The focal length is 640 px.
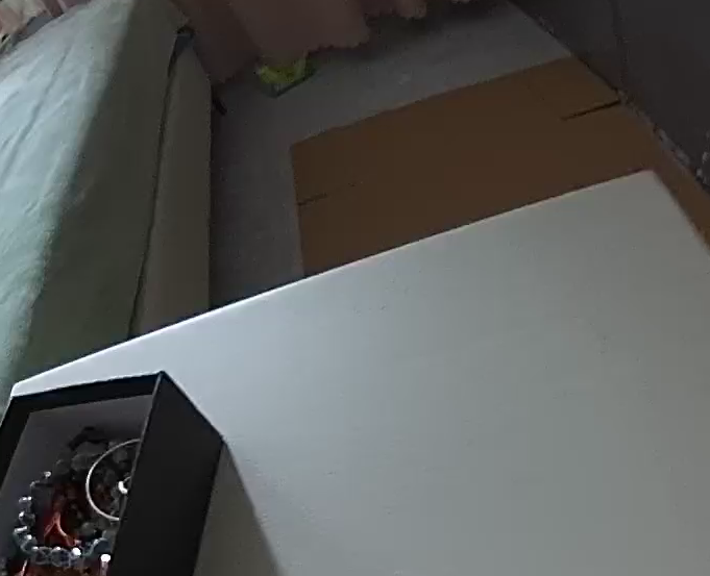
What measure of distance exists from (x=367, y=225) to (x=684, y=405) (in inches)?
35.02

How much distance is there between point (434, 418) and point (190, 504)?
0.115 meters

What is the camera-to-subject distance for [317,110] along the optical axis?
1467mm

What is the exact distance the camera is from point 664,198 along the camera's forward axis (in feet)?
1.039

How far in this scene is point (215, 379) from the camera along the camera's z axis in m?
0.338

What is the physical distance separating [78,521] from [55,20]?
151.4 centimetres

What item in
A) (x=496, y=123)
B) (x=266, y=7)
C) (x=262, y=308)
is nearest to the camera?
(x=262, y=308)

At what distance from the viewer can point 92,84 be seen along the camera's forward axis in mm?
865

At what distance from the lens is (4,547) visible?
0.261 m

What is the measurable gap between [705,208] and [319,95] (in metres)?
0.943

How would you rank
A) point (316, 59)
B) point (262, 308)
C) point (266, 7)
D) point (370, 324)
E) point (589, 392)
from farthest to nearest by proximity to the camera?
point (316, 59) > point (266, 7) > point (262, 308) > point (370, 324) > point (589, 392)

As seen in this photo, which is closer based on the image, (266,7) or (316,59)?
(266,7)

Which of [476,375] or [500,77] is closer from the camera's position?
[476,375]

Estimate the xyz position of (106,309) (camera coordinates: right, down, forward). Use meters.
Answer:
(-0.248, 0.016, 0.616)

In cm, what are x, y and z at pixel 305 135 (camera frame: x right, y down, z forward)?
(-9.9, -34.0, 140.1)

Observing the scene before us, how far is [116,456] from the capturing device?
28.5 cm

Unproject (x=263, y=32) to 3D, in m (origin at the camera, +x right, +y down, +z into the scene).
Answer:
(-0.205, -0.655, 1.531)

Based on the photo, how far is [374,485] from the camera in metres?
0.261

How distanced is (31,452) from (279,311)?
156mm

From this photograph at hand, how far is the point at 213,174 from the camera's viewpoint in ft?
4.685

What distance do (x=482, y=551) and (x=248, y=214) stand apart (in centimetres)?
109.0

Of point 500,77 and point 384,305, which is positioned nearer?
point 384,305

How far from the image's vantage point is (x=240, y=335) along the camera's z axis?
354 millimetres
